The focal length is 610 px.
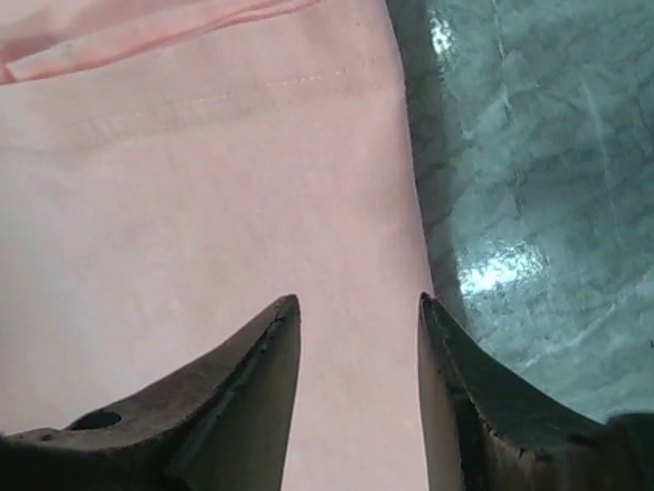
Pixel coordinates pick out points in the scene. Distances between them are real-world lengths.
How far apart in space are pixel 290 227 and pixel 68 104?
7.9 cm

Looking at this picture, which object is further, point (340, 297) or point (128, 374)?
point (128, 374)

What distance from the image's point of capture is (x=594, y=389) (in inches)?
7.26

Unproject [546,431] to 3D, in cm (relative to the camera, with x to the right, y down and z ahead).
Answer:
(2.6, 2.2, 7.0)

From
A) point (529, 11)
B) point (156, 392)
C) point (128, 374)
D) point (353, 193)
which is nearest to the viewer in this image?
point (156, 392)

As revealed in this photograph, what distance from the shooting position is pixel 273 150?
0.612 feet

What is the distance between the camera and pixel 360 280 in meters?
0.197

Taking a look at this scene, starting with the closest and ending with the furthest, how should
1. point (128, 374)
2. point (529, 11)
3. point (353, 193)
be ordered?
1. point (529, 11)
2. point (353, 193)
3. point (128, 374)

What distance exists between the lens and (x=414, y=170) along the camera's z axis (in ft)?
0.581

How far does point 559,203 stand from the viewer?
0.168 metres

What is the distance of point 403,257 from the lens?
186mm

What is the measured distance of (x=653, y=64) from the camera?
0.478ft

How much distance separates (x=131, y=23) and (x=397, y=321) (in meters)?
0.120

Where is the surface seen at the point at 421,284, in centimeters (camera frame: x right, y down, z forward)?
(3.0, 1.2, 18.8)

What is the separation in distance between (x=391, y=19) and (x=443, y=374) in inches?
4.40

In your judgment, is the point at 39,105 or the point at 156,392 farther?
the point at 39,105

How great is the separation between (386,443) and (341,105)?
0.121 metres

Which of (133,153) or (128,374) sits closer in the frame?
(133,153)

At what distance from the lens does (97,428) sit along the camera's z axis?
75mm

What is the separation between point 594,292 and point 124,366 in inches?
7.05

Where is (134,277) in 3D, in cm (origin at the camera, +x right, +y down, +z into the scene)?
(-7.1, 1.2, 23.1)

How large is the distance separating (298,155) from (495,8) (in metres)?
0.070

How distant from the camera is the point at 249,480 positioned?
100 mm
